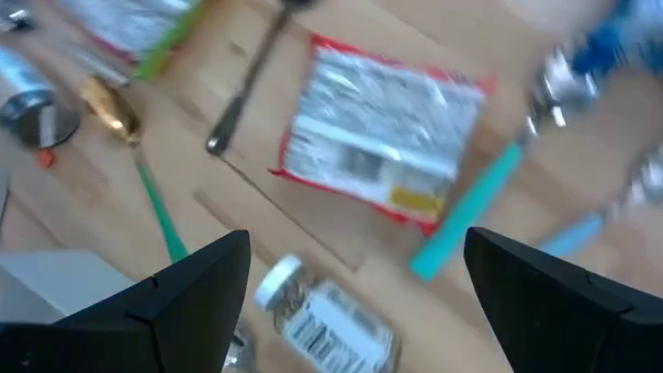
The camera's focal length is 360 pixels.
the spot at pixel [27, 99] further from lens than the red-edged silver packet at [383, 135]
yes

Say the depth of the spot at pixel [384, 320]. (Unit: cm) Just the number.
27.0

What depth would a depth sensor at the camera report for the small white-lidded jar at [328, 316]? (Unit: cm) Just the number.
23.8

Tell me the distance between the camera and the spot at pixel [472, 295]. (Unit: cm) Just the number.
25.3

